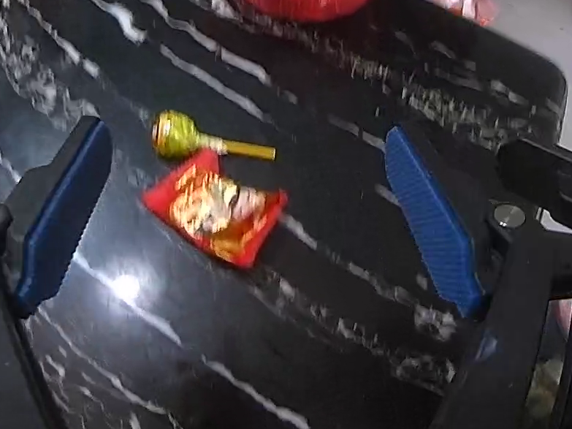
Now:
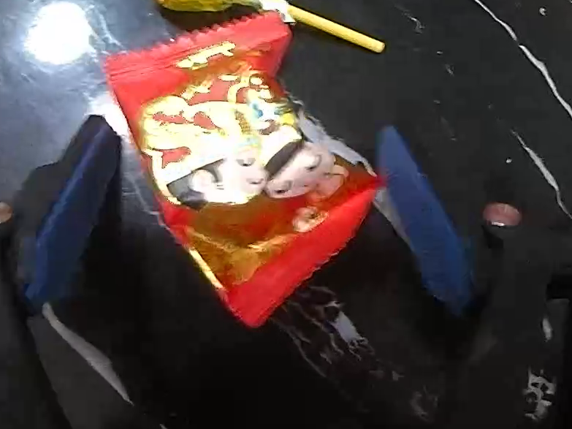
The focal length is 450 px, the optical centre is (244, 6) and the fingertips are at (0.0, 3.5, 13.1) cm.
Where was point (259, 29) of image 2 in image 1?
[210, 157]
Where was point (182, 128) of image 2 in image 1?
[189, 207]
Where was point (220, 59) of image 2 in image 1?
[195, 173]
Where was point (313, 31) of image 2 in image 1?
[236, 154]
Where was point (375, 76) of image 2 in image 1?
[274, 168]
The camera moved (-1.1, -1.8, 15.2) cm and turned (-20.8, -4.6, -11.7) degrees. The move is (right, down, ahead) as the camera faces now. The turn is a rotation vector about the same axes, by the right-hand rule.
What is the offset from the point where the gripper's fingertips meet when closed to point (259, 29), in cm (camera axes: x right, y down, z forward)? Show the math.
In image 1: (210, 157)
Lens distortion: too large to triangulate
Depth: about 12.4 cm
Right of the camera = (x - centre x) * depth / focal length = (259 - 244) * 12.4 / 450 = 0.4 cm
Down from the camera = (y - centre y) * depth / focal length = (29 - 6) * 12.4 / 450 = 0.6 cm
Offset = (right, down, depth) - fingertips = (0.4, 0.6, 12.4) - (0.0, 3.5, 13.1) = (0.4, -2.9, -0.7) cm
Between the fingers? no
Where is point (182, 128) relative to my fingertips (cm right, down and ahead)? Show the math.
In image 1: (189, 207)
Lens distortion: too large to triangulate
Depth: about 10.7 cm
Right of the camera = (x - centre x) * depth / focal length = (182 - 244) * 10.7 / 450 = -1.5 cm
Down from the camera = (y - centre y) * depth / focal length = (128 - 6) * 10.7 / 450 = 2.9 cm
Offset = (right, down, depth) - fingertips = (-1.5, 2.9, 10.7) - (0.0, 3.5, 13.1) = (-1.5, -0.6, -2.4) cm
Between the fingers? maybe
